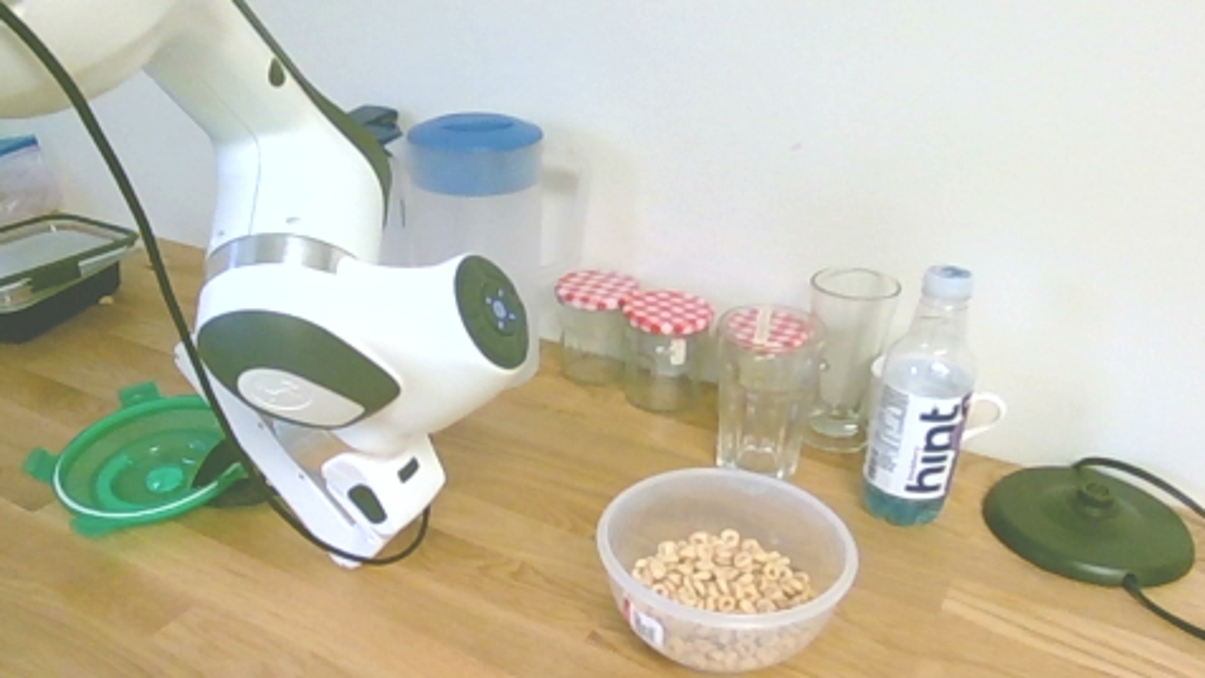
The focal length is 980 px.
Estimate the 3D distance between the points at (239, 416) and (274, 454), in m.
0.036
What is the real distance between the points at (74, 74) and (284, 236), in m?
0.170
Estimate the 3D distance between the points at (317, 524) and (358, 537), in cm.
3.6
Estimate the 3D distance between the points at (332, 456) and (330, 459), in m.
0.004
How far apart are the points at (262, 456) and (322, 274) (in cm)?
22.2
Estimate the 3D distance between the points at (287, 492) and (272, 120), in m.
0.274
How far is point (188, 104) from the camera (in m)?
0.502
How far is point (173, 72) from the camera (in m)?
0.476
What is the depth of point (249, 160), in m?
0.535
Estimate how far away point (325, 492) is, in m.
0.677
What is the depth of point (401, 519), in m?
0.644
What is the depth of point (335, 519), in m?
0.683
